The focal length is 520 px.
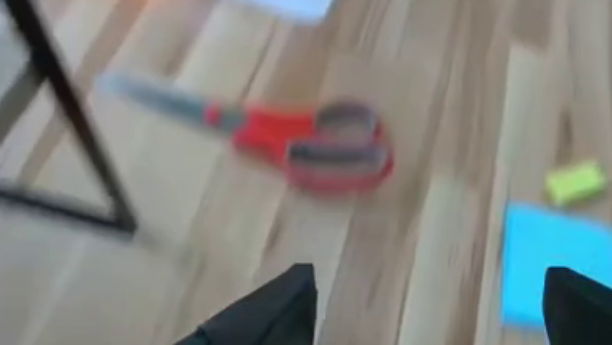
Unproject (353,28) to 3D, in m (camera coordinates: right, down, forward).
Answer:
(0.038, -0.110, 0.405)

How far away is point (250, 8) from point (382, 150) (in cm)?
15.9

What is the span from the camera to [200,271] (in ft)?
0.995

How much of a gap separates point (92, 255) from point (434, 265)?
0.194 meters

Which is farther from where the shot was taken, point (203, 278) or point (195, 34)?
point (195, 34)

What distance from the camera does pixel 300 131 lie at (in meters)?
0.341

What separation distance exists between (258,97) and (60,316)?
0.175 meters

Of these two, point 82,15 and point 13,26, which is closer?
point 13,26

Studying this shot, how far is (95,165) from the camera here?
0.790 ft

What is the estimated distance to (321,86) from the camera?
1.229 feet

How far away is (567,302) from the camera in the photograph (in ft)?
0.284

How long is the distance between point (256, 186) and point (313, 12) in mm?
146

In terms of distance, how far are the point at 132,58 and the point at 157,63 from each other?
1.6cm

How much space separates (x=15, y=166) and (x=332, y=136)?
0.604ft

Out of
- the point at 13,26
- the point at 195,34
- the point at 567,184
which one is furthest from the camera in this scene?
the point at 195,34

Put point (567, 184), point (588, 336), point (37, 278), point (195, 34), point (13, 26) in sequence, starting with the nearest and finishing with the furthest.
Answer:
point (588, 336), point (13, 26), point (37, 278), point (567, 184), point (195, 34)

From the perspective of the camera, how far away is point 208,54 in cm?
38.1

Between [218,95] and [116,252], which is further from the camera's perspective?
[218,95]

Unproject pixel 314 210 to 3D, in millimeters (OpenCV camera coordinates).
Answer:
(7, 24, 327)

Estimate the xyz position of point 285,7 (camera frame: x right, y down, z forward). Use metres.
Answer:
(-0.013, -0.122, 0.400)

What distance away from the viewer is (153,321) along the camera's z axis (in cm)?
28.9

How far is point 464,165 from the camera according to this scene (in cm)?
35.0

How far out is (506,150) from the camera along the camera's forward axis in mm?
359
